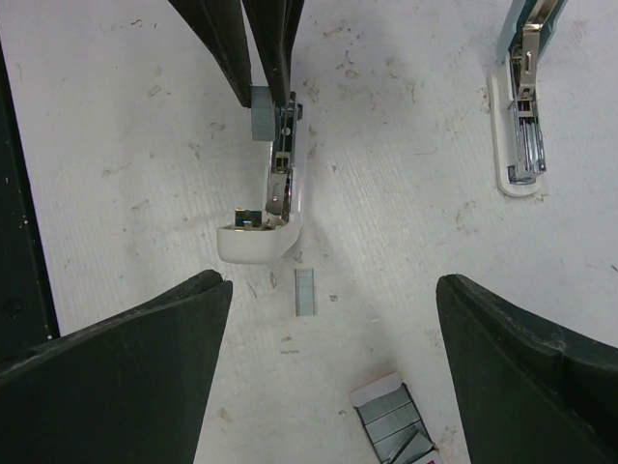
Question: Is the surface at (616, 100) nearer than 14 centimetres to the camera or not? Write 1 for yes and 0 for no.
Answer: 0

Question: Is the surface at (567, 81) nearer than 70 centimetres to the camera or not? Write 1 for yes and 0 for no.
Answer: 1

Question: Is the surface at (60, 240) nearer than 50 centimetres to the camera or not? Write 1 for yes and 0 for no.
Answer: 1

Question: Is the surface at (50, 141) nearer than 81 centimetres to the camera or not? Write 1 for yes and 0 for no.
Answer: 1

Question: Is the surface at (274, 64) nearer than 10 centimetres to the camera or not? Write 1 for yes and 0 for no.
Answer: 0

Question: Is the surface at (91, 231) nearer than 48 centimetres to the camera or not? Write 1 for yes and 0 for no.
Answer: 1

